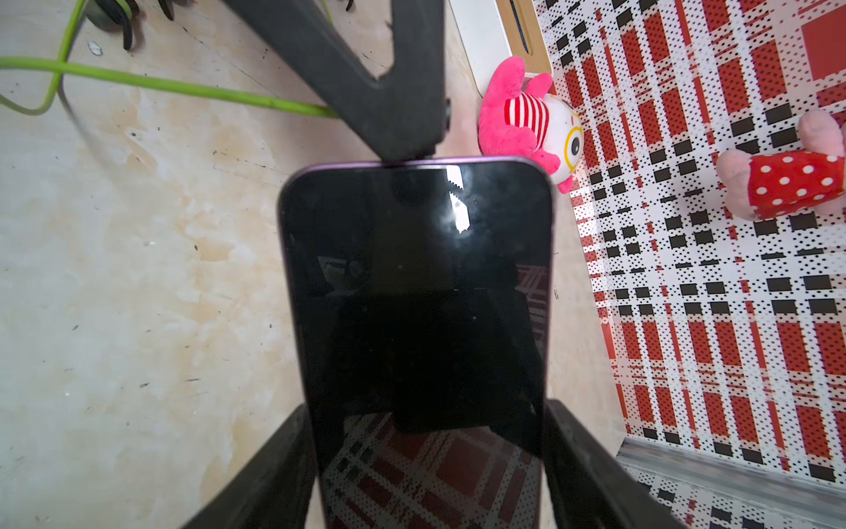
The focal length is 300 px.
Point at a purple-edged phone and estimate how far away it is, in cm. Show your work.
Location: (417, 298)
Edges: (296, 343), (547, 343)
Apparent size = 547 - 296 = 251 px
Real size ~ 6.9 cm
Depth = focal length * real size / apparent size = 300 * 6.9 / 251 = 8.2 cm
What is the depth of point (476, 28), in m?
0.395
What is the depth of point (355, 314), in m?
0.080
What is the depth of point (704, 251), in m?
0.483
